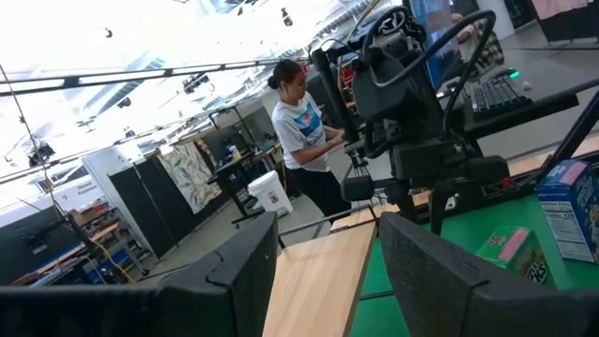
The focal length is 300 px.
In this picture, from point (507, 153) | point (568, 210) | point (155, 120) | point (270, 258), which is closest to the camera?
point (270, 258)

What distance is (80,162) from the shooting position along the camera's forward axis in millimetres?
4557

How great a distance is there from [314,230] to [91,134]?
3861 mm

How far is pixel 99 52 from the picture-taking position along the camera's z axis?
11.459 ft

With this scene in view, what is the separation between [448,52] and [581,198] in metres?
0.91

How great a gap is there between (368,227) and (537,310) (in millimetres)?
470

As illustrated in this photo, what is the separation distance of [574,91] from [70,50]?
13.881 ft

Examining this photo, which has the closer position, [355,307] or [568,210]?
[355,307]

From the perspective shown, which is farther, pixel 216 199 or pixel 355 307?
pixel 216 199

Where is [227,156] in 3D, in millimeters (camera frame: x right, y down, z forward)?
(-1095, -213, 4474)

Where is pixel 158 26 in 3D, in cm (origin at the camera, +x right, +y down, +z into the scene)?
(-180.5, -181.8, 378.0)

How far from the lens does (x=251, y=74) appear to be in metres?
5.49

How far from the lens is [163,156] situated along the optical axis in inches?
202.52

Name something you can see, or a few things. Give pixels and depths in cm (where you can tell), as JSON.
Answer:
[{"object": "shelf", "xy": [318, 271], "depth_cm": 45.3}, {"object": "person", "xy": [301, 131]}]

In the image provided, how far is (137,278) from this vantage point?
4.60 m

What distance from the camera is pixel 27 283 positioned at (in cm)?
252.3

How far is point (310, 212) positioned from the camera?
146.45 inches

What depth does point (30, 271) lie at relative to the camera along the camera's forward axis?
8.363ft
